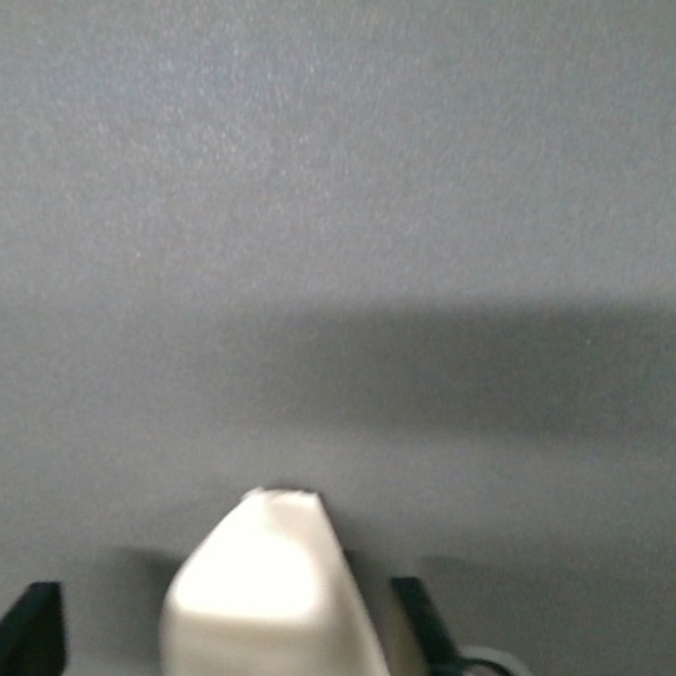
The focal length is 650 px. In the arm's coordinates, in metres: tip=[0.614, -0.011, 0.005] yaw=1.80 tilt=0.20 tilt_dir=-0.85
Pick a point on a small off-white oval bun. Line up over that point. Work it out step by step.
Small off-white oval bun: at (276, 673)
Spot straight below the gripper: (228, 628)
Offset right in the image: about 0.017 m
Offset up in the image: about 0.007 m, ignoring height (the point only appears below the landing spot because of the viewpoint)
Image right, in the arm's axes = (cos(yaw), sin(yaw)) = (cos(1.80), sin(1.80)) = (-0.227, 0.974)
Image up, in the arm's axes = (-sin(yaw), cos(yaw)) = (-0.974, -0.227)
Move = offset right * image right + offset up * image up = 0.017 * (-0.227, 0.974) + 0.007 * (-0.974, -0.227) = (-0.011, 0.015) m
New position = tip + move = (0.614, -0.011) + (-0.011, 0.015) = (0.603, 0.004) m
Length of the move = sqrt((-0.011)^2 + 0.015^2) = 0.019 m
Lined up before moving (within 0.02 m)? 0.019 < 0.02, so yes
